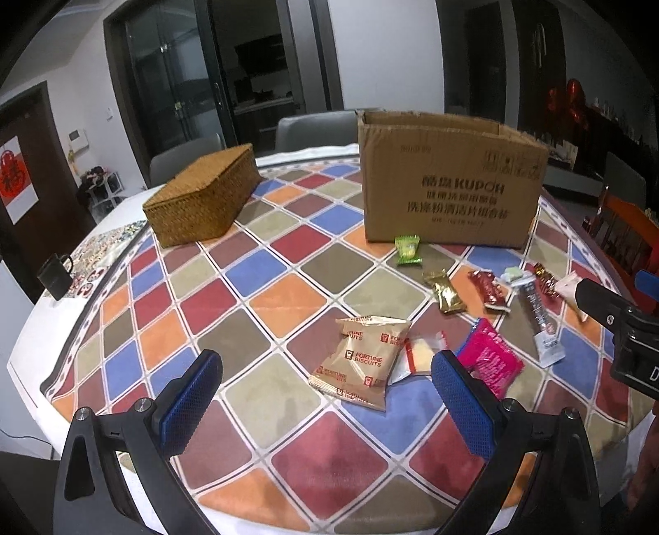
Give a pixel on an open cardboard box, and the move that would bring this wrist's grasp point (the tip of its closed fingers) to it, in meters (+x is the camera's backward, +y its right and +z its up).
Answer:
(449, 185), offset (-0.113, 0.136, 0.139)

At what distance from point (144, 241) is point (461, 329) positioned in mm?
597

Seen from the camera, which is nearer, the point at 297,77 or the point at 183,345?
the point at 183,345

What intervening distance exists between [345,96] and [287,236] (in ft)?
4.05

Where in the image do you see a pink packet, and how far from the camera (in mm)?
(490, 358), 159 mm

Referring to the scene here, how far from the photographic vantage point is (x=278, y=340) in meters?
0.24

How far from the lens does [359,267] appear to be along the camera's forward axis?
297 millimetres

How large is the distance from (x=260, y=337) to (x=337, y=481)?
0.509ft

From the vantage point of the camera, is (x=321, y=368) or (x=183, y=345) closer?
(x=321, y=368)

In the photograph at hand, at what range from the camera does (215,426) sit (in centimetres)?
17.8

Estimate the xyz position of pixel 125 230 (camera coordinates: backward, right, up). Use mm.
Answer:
(-540, -569, 139)

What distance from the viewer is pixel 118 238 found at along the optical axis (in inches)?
20.21

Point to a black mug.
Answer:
(56,274)

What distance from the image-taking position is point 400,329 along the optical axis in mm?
191

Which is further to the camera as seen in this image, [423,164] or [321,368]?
[423,164]

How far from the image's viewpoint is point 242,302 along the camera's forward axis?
281 mm

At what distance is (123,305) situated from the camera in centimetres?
31.1

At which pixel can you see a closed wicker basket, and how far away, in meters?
(202,198), 0.343 meters

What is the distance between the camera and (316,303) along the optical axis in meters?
0.27

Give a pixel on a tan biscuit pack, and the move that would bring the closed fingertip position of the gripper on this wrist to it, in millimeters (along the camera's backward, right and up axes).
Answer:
[363,358], offset (-49, 27, -23)

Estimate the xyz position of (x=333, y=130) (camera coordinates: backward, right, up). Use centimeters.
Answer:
(-68.7, 2.0, 46.1)

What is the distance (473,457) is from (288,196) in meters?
0.48
